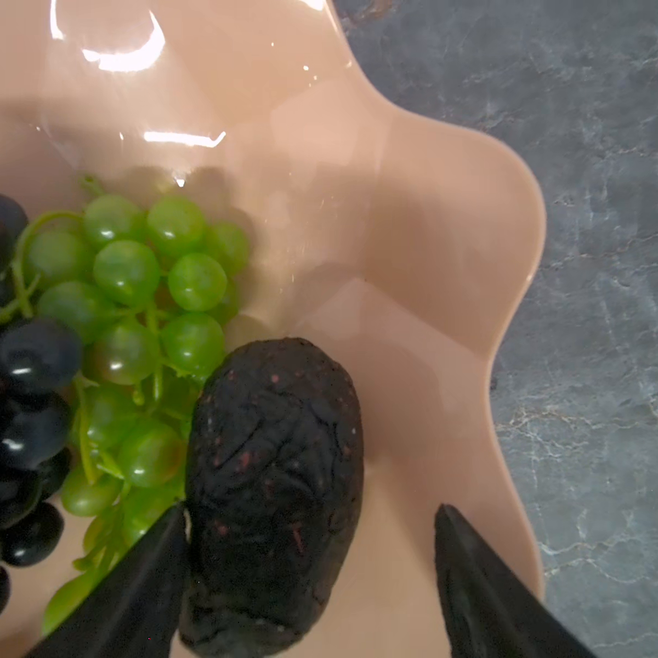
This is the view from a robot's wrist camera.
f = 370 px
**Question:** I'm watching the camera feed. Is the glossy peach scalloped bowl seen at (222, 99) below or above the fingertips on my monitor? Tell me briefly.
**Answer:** The glossy peach scalloped bowl seen at (222, 99) appears above the fingertips in the picture.

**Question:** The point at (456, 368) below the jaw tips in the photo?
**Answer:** No.

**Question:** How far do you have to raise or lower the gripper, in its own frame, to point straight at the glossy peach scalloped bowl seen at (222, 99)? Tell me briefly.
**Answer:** The gripper should go 3.7 inches up.

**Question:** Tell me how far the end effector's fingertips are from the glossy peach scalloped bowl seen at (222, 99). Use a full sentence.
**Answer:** Right now, the glossy peach scalloped bowl seen at (222, 99) is 4.9 inches from the gripper tips.

